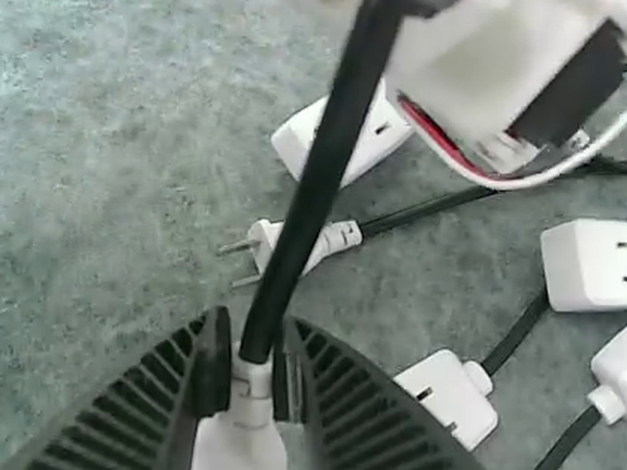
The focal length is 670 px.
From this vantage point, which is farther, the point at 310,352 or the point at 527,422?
the point at 527,422

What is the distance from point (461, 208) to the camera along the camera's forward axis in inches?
10.09

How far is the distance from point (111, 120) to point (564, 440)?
0.193m

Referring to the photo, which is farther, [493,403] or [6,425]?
[493,403]

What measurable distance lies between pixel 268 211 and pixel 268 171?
0.017 m

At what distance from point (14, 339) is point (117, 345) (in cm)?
3.2

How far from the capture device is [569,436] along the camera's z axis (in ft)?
0.750

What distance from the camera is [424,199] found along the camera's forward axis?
256 mm

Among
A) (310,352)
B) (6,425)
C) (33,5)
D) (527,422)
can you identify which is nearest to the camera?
(310,352)

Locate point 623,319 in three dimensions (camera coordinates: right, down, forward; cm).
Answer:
(11.2, 3.0, 24.9)

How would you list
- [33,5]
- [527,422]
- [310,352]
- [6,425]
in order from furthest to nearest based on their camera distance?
[33,5]
[527,422]
[6,425]
[310,352]

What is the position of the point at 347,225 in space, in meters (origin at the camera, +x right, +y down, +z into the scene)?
(0.012, -0.004, 0.241)

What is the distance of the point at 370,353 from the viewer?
9.03 inches

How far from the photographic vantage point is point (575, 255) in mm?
235

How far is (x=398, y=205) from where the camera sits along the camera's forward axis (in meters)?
0.253

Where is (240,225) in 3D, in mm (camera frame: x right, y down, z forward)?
(-26, -3, 240)

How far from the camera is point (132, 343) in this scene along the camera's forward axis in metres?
0.219

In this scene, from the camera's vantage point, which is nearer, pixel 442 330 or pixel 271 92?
pixel 442 330

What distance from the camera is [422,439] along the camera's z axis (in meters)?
0.094

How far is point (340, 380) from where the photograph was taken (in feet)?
0.350

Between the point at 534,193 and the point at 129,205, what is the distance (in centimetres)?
15.4

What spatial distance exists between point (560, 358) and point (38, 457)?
0.638 ft

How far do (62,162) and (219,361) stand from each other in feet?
0.492
